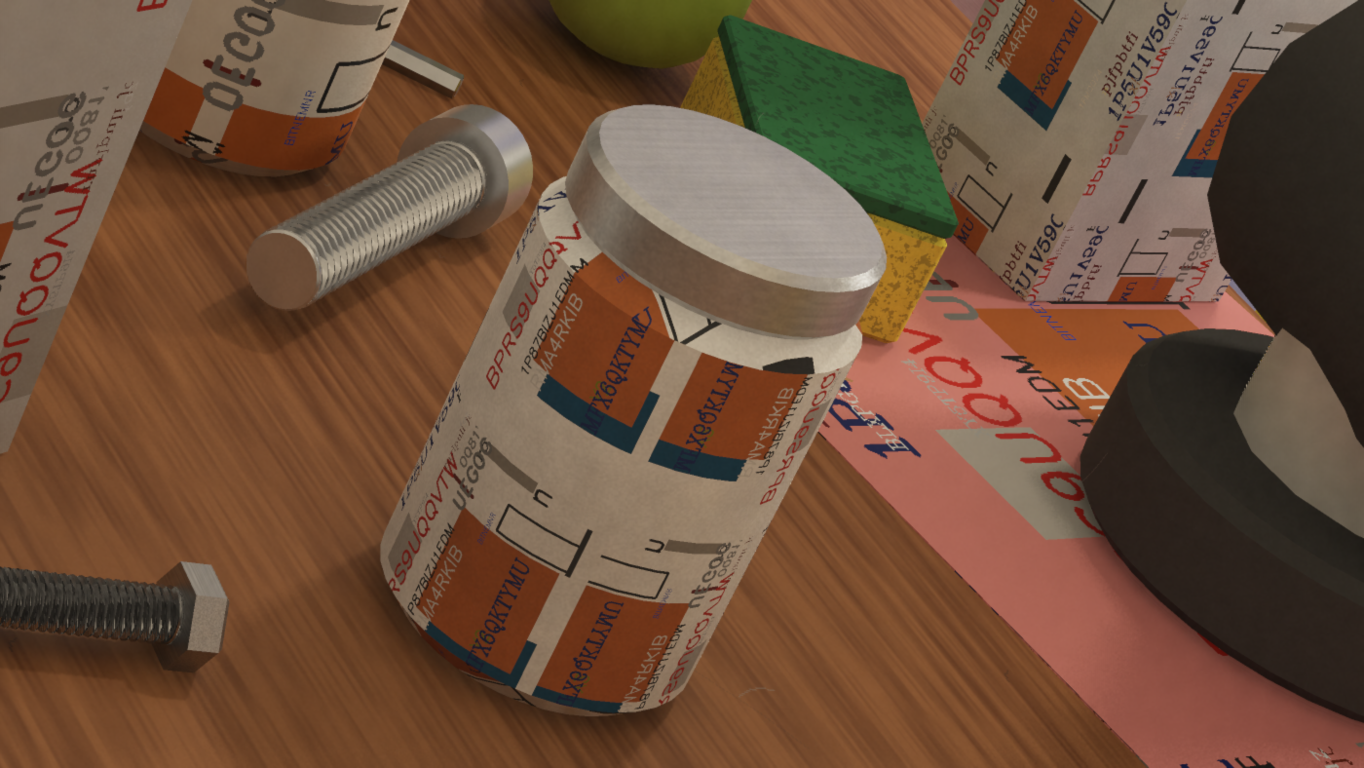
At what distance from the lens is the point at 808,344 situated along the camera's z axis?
0.787m

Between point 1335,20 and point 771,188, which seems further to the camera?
point 1335,20

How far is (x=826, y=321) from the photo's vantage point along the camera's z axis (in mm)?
783

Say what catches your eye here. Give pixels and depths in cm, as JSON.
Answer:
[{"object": "jar", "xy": [631, 411], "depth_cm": 78.1}]

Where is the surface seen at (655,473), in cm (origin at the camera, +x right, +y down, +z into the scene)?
(-0.5, 1.8, 78.6)

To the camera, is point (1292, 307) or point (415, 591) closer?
point (415, 591)

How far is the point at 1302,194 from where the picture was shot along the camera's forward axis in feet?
3.201

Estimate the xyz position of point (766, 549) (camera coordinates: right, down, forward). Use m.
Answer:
(0.020, 0.039, 0.920)

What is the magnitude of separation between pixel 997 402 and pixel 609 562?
0.877ft

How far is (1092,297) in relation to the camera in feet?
3.693

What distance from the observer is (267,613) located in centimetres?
80.7

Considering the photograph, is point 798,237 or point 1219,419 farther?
point 1219,419

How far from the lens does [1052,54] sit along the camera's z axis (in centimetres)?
109.8

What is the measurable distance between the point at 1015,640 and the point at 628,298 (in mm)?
198

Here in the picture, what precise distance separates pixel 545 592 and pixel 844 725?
3.85 inches

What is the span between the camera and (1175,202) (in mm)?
1121

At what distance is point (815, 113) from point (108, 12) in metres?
0.335

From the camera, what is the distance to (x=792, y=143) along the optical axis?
3.361 feet
